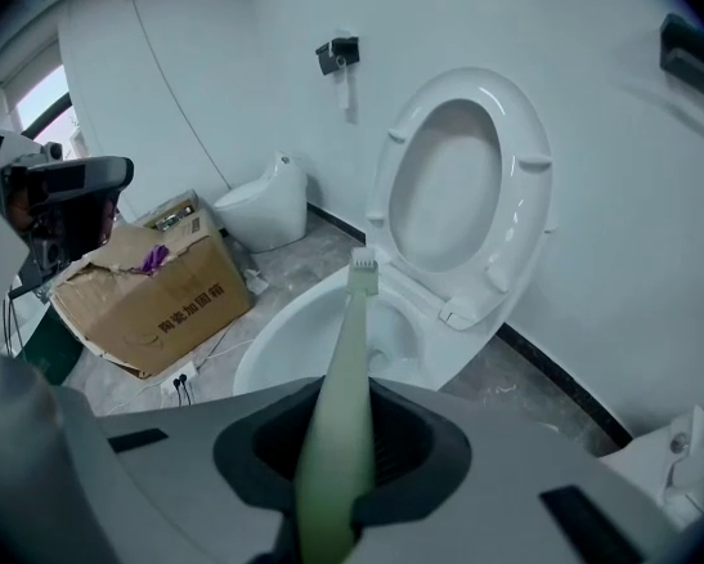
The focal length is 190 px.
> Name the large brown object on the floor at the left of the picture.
A cardboard box
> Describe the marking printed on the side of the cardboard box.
Dark Chinese characters
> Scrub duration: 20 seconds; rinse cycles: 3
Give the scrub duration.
20 seconds
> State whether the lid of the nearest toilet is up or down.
The lid is up.
> Can you tell how far the bowl at column 279, row 327 is from the camera? Give it in cm. No need to be exact. Tell me briefly.
Its depth is about 42 centimeters.
